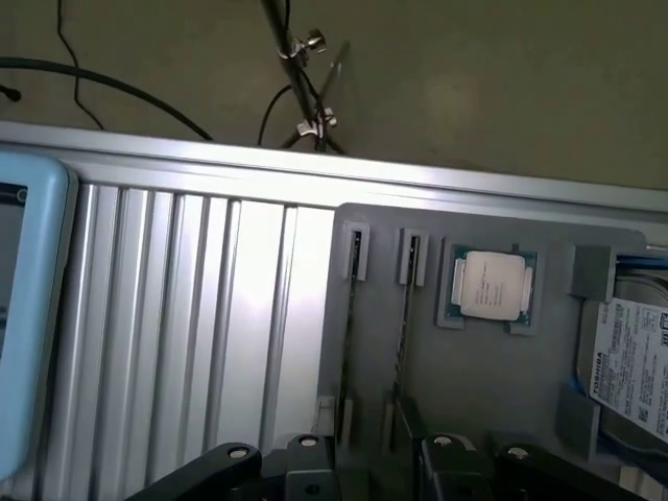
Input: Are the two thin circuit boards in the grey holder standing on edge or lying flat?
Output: The two thin circuit boards are standing on edge in their slots.
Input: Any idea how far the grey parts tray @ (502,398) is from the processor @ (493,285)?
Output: 0.079 meters
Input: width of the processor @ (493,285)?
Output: 0.051 meters
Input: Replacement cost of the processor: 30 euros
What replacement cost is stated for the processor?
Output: The stated replacement cost of the processor is 30 euros.
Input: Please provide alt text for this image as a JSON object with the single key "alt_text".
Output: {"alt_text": "A robot gripper above a grey tray of computer components on a grooved metal surface"}
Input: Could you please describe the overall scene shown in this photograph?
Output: The photograph looks down on a grooved, silver metal work surface that holds a grey tray of computer components, including a processor, upright memory modules and a Toshiba drive. A black gripper reaches in from the bottom edge, and part of a light blue device is visible on the left. Beyond the work surface are a plain floor, dark cables and a metal stand with clamps.
